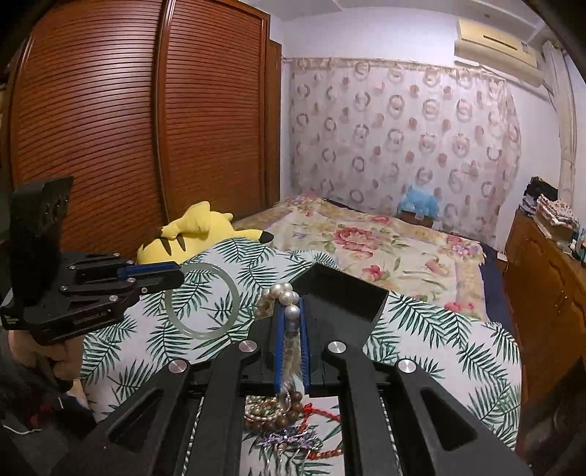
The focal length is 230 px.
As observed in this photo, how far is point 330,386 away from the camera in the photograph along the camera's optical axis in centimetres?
6.5

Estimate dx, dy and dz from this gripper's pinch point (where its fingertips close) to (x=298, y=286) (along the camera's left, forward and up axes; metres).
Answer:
(-0.009, 0.206, -0.023)

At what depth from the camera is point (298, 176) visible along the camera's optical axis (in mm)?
2378

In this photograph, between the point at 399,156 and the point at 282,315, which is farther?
the point at 399,156

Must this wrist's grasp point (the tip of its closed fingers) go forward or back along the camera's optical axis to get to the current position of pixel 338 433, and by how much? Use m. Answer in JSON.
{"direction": "forward", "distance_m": 0.047}

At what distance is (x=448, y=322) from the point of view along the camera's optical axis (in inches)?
11.57

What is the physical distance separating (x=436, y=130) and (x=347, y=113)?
83.4 cm

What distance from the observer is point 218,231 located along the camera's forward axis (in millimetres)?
802

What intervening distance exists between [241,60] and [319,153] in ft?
4.353

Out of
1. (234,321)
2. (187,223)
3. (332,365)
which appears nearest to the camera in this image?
(332,365)

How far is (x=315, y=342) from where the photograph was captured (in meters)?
0.084

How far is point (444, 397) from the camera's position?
0.046 meters

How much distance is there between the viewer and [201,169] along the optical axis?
1.034 m

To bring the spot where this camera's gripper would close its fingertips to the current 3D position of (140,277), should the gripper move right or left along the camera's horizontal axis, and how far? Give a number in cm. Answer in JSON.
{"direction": "left", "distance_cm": 12.4}

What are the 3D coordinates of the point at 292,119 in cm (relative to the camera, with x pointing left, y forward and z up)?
(-0.7, 211.6, 134.5)

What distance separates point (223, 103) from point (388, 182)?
156.1 centimetres

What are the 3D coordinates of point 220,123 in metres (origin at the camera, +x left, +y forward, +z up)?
(0.373, 1.023, 0.654)

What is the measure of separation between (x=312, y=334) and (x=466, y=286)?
1.050 metres

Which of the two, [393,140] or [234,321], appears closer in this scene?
[234,321]

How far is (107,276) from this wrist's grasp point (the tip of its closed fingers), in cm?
17.0

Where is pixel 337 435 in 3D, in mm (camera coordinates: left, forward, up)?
(-49, 173, -201)

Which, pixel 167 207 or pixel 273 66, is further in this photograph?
pixel 273 66

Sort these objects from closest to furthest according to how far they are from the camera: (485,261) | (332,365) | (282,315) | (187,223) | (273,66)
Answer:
(332,365), (282,315), (187,223), (485,261), (273,66)

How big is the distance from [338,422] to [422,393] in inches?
7.81

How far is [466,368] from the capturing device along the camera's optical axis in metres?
0.213

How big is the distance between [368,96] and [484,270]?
1702 millimetres

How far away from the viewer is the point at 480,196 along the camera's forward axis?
4.612 ft
